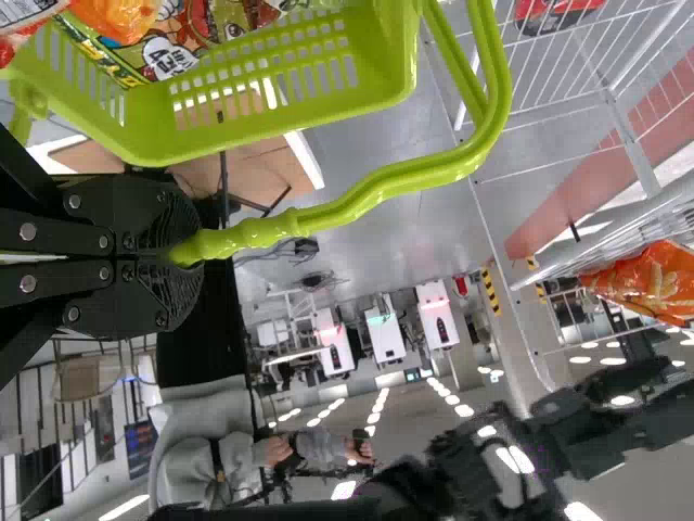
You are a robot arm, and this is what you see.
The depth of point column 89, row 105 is 33.0 centimeters.
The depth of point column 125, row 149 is 36.3 centimeters.
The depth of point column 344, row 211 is 19.9 centimeters.
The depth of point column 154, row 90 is 38.0 centimeters.
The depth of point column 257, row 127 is 37.9 centimeters.
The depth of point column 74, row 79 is 31.6 centimeters.
